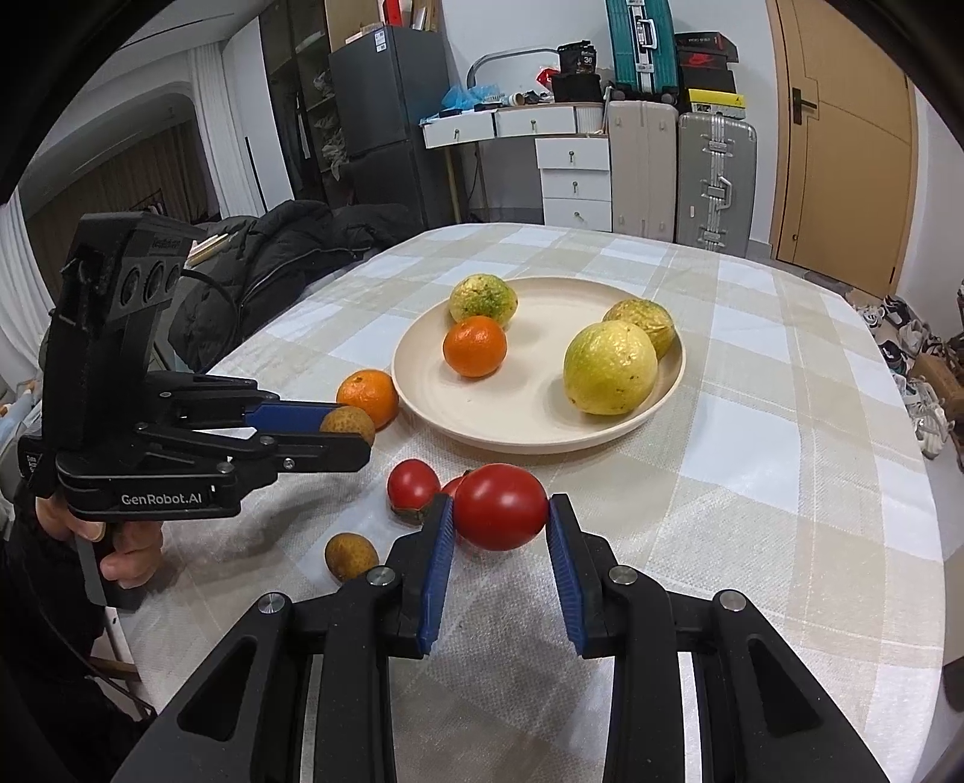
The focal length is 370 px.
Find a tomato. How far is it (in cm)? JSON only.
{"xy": [500, 508], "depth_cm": 11.1}
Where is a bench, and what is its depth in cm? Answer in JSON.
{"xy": [783, 422], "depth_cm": 19.3}
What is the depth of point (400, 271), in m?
0.441
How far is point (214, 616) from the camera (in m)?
0.138
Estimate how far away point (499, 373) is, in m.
0.254
